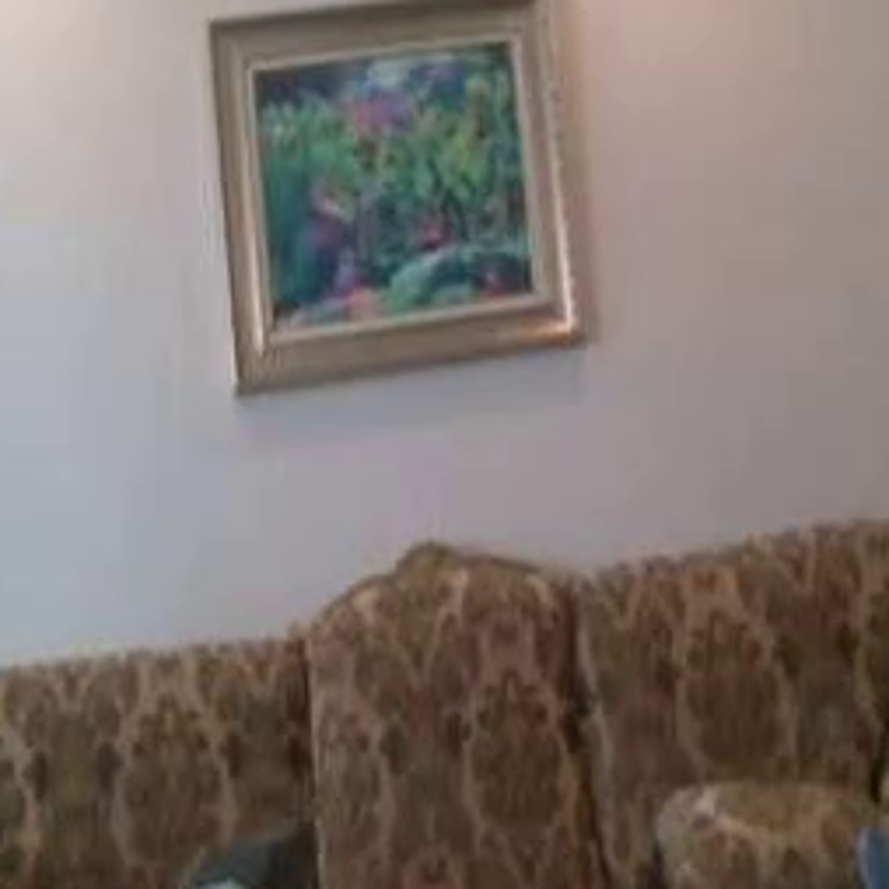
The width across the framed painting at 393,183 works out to 77 centimetres.
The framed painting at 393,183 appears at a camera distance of 261 centimetres.
